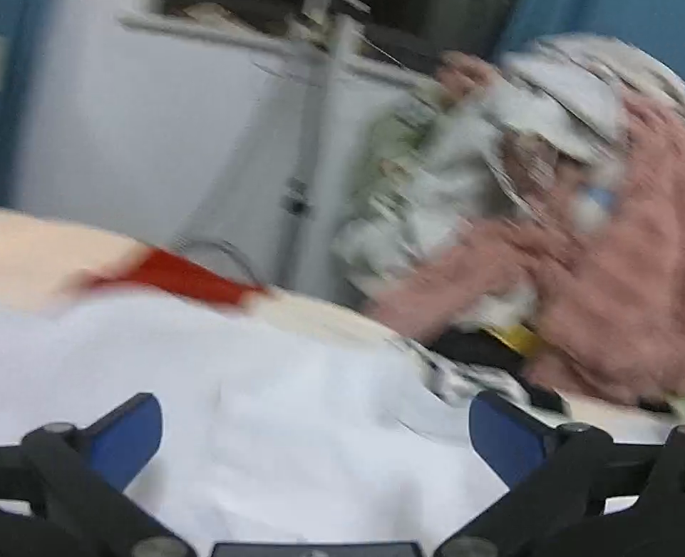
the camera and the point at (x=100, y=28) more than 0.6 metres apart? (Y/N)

Y

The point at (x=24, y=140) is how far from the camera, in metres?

~1.345 metres

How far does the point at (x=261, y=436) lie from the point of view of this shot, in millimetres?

~198 millimetres

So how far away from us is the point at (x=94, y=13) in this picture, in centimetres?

~123.2 centimetres

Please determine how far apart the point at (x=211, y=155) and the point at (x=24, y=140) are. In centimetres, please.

~61.8 centimetres

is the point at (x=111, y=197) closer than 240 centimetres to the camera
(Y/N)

Y

